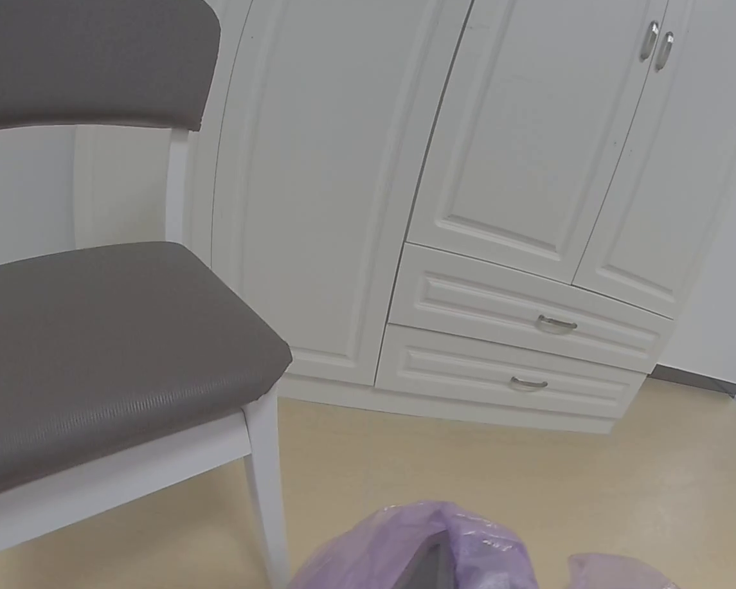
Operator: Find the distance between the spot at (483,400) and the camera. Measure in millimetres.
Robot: 809 mm
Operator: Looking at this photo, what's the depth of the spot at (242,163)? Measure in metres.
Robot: 0.659 m
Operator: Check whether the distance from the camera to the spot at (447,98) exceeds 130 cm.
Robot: no
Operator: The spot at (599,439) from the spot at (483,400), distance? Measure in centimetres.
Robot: 44.8 cm
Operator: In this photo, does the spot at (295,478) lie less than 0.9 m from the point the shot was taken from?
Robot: yes
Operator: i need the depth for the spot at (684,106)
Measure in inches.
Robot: 20.1 in
